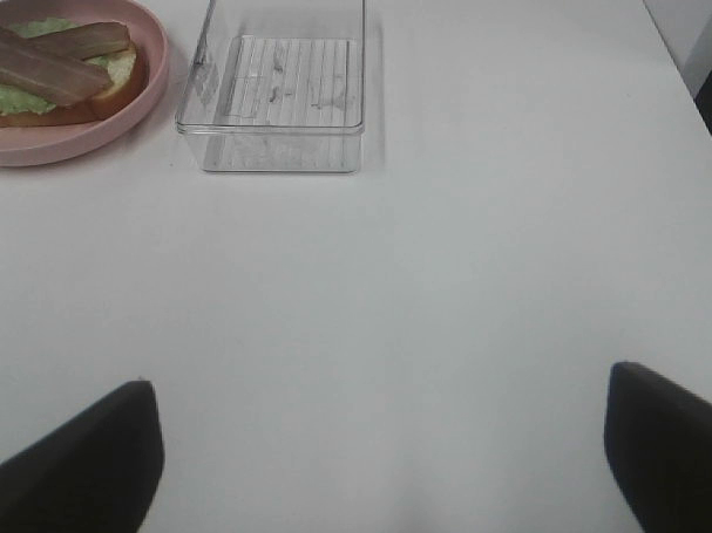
How long is a straight line from the fingertips to the plate @ <25, 145>? In inches, please.
17.4

